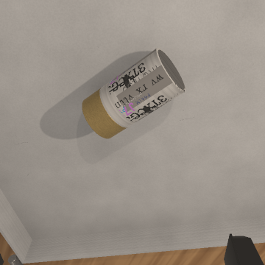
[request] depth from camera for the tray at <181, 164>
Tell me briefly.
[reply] The tray at <181, 164> sits 8.2 inches from the camera.
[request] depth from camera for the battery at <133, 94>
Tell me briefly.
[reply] The battery at <133, 94> sits 6.0 inches from the camera.
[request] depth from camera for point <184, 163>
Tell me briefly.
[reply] Point <184, 163> sits 8.2 inches from the camera.
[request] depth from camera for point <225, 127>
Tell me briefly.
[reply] Point <225, 127> sits 7.5 inches from the camera.
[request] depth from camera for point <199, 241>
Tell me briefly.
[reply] Point <199, 241> sits 8.9 inches from the camera.
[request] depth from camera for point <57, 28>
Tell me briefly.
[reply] Point <57, 28> sits 6.4 inches from the camera.
